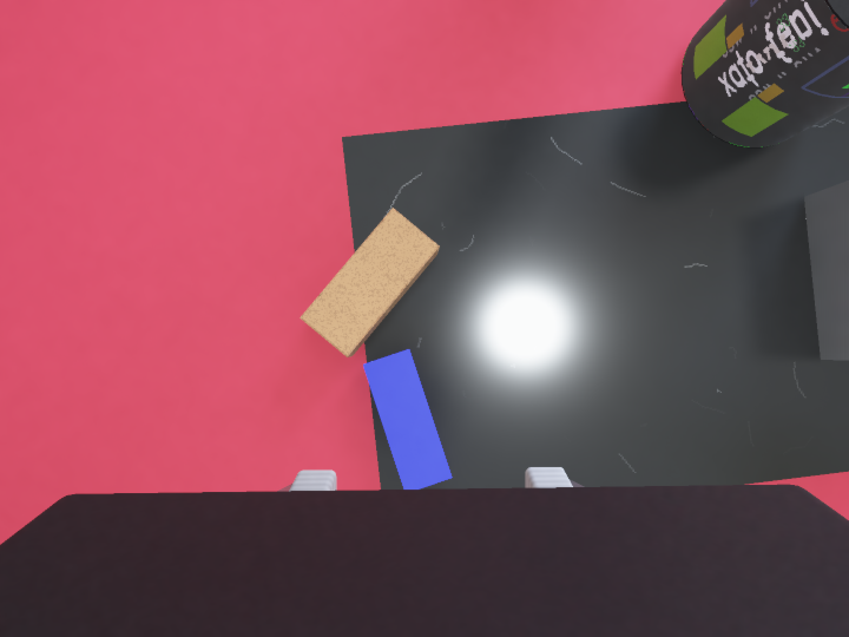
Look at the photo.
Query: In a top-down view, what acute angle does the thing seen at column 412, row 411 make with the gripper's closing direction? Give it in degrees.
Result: 72
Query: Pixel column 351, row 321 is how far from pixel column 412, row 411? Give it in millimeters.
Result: 53
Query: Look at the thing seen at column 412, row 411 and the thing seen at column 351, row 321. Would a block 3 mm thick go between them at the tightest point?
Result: Yes.
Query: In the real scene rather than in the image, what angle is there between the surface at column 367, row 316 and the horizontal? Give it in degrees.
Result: 0
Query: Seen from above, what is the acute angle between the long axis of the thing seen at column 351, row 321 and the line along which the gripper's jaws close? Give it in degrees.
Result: 49
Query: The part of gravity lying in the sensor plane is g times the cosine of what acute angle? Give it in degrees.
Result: 87
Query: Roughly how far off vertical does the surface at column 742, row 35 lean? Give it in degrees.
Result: 0
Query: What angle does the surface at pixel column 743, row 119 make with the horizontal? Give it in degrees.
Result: 90
